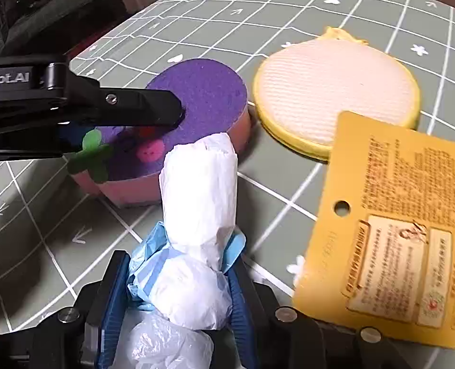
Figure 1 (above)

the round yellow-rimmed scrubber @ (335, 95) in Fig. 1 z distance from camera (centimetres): 15
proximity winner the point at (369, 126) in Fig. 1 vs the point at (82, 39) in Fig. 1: point at (369, 126) in Fig. 1
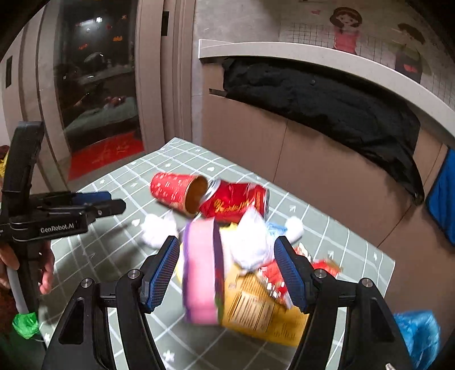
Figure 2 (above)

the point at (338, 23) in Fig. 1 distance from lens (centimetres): 21
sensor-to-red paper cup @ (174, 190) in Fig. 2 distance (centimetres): 25
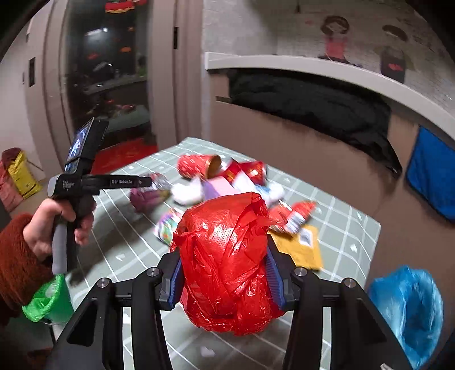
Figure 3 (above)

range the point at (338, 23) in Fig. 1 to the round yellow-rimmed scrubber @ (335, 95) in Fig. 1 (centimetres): 12
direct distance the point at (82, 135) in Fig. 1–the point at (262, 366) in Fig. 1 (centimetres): 15
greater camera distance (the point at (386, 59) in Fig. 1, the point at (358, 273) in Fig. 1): point at (386, 59) in Fig. 1
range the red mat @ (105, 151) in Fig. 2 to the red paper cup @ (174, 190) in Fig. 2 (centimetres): 128
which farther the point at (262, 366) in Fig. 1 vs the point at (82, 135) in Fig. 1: point at (82, 135) in Fig. 1
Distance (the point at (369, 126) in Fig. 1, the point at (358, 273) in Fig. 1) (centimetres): 7
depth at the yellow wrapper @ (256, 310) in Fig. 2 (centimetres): 16
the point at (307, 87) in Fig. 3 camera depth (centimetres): 44
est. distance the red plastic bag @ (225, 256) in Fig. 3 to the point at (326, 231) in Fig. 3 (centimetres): 26
